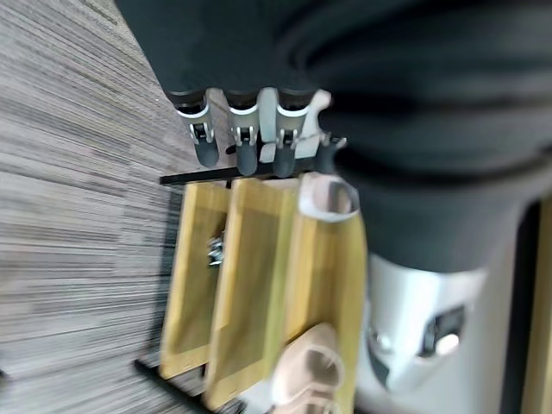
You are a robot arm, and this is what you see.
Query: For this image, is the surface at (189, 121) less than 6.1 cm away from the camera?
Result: no
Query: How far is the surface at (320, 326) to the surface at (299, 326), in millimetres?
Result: Approximately 46 mm.
